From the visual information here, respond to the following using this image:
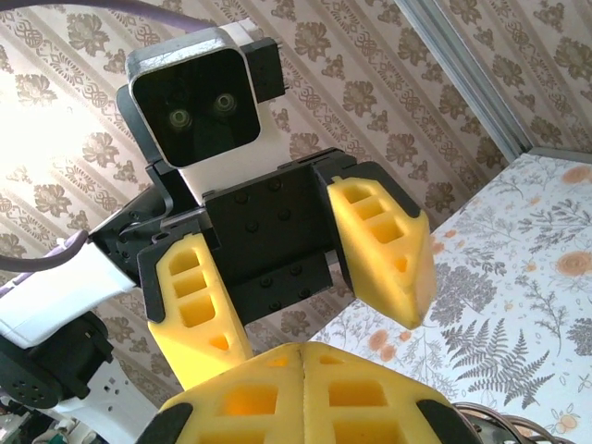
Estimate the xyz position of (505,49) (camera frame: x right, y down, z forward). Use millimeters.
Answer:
(335, -279, 578)

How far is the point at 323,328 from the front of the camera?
2.485 feet

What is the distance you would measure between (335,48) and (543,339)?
564 mm

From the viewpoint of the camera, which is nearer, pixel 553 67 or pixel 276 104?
pixel 553 67

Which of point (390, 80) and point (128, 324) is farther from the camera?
point (128, 324)

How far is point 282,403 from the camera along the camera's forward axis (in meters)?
0.064

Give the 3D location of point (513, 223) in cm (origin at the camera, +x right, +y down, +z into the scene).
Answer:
(34.6, 0.3, 57.6)

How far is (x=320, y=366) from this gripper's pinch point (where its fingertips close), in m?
0.018

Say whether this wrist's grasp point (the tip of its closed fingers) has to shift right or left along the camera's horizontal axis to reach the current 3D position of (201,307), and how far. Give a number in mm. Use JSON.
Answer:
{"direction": "left", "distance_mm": 34}

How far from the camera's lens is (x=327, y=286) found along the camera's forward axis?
7.38 inches

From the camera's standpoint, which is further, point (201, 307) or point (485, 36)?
point (485, 36)

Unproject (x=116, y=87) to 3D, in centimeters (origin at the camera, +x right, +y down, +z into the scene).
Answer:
(-33.0, -24.3, 64.8)

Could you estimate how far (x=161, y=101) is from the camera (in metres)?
0.133

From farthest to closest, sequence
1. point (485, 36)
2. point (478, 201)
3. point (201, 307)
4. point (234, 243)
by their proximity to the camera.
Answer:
point (478, 201)
point (485, 36)
point (234, 243)
point (201, 307)

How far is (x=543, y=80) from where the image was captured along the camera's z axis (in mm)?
561

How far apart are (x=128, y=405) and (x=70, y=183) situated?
0.447 m

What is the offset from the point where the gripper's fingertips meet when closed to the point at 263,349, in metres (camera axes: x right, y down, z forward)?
(-0.084, 0.261, 0.747)

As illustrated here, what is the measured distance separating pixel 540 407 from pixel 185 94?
0.439 metres

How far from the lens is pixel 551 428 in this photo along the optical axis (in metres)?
0.345

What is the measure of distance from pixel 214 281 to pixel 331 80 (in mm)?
634

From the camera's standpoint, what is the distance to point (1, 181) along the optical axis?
2.209 ft

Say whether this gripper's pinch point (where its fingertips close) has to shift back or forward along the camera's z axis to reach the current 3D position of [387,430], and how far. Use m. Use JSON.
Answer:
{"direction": "back", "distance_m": 0.035}

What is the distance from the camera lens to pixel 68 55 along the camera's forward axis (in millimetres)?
624

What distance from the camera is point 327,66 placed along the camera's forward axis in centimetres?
67.4

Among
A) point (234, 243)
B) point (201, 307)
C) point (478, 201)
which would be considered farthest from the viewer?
point (478, 201)

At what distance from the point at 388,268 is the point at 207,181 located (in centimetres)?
8.9

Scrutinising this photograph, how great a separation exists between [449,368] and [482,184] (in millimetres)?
451
